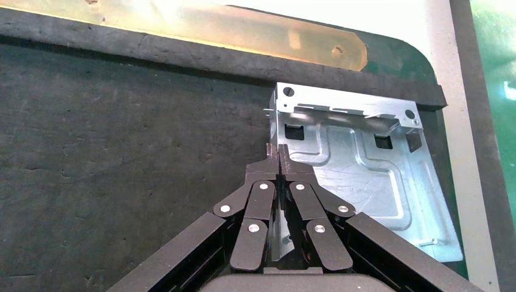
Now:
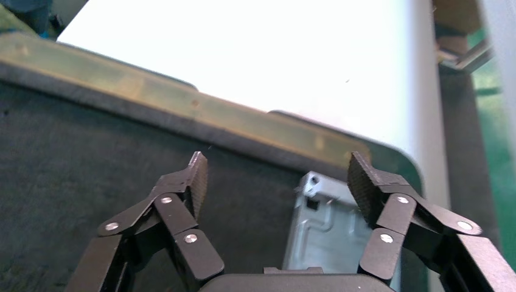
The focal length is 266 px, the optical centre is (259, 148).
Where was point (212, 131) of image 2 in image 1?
[125, 38]
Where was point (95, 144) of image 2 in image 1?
out of view
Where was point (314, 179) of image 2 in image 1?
[289, 89]
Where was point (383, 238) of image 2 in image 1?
on the gripper
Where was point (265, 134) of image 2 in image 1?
[211, 35]
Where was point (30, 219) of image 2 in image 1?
out of view
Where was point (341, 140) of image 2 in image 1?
[324, 32]
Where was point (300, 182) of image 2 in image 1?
[271, 98]
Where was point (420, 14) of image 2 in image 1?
out of view
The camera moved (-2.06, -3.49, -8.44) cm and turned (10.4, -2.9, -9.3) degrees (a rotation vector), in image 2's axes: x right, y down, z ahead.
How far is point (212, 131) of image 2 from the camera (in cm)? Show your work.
In image 1: (125, 38)
Lens distortion: small
With the camera's turn undone = (125, 38) rotated by (-10.4, 2.9, 9.3) degrees = (163, 76)
Shift in y = 76 − 131 = -55 px
Pixels from centre = 76 − 148 = -72 px
Depth = (focal length × move down − pixels from centre × move ahead) / shift = (266 × (-3.49) − (-72) × (-8.44)) / (-55) = (-928.34 − 607.68) / (-55) = -1536.02 / (-55) = 27.9 cm
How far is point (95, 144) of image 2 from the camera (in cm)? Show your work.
In image 1: out of view, so can't triangulate
Depth by eye ≈ 25.0 cm
